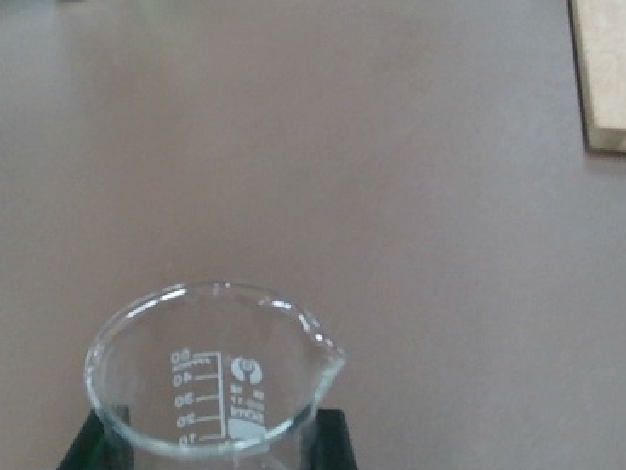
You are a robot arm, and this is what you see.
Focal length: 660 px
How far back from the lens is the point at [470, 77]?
18.1 in, roughly.
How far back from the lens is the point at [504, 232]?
13.7 in, roughly.
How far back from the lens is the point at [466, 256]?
13.3 in, roughly.
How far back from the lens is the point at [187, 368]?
6.8 in, roughly.
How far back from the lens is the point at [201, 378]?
6.9 in, roughly.
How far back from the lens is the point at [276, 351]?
7.1 in, roughly.
